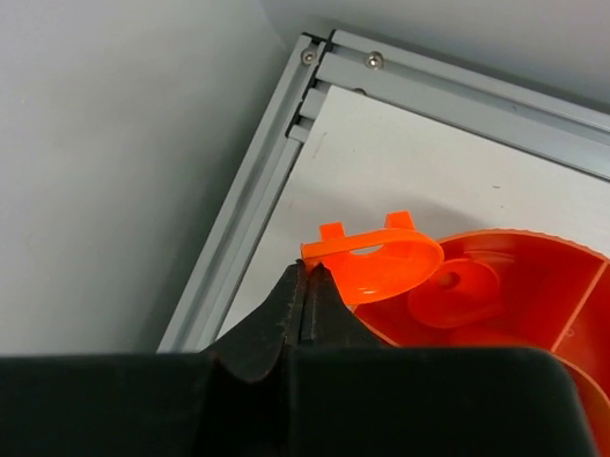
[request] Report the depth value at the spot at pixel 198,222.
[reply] around 41.4 cm
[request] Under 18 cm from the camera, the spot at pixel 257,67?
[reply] nope
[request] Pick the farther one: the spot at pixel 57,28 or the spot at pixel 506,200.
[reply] the spot at pixel 506,200
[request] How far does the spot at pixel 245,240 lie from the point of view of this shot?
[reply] around 31.6 cm
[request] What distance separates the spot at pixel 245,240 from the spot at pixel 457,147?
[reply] around 15.3 cm
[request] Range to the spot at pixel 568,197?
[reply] around 26.1 cm
